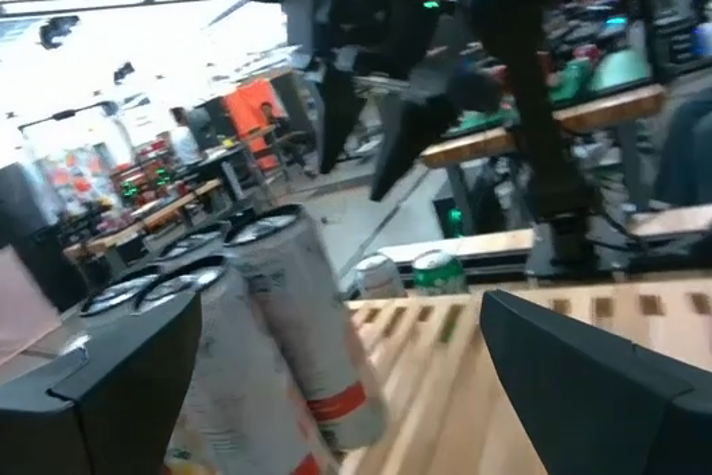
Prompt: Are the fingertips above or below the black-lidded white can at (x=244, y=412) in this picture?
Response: above

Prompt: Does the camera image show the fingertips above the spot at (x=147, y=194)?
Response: no

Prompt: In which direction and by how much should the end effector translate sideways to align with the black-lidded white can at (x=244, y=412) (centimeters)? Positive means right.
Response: -3.9

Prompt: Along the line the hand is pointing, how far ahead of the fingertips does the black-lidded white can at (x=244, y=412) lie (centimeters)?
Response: 6.7

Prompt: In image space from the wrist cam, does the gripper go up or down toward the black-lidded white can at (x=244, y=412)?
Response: down

